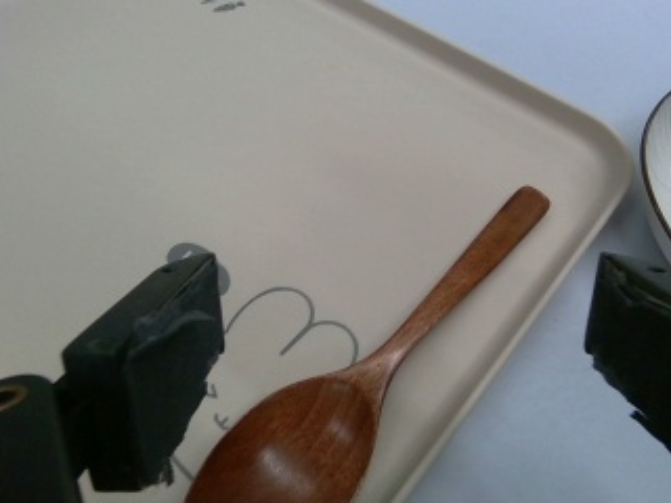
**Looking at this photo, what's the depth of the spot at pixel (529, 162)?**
Estimated at 217 mm.

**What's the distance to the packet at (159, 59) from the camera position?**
There isn't a packet in this view.

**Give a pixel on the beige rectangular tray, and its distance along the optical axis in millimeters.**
(80, 135), 236 mm

